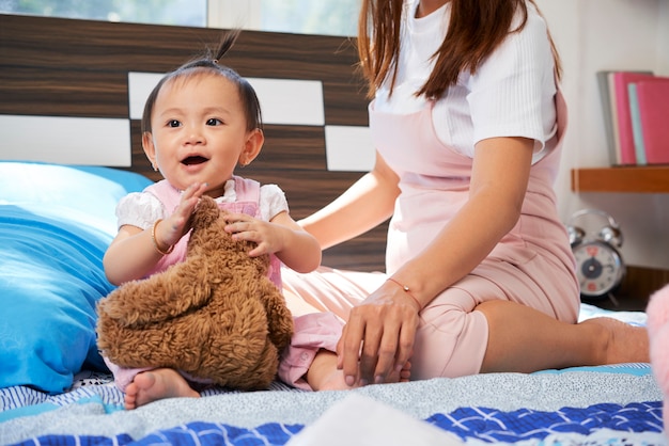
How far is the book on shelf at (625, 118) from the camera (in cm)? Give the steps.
Opposite edges: (631, 71), (631, 164)
Actual size ≈ 35.9 cm
Apparent size = 164 − 71 = 93 px
Focal length ≈ 810 px
Depth = focal length × actual size / apparent size = 810 × 35.9 / 93 = 312.7 cm
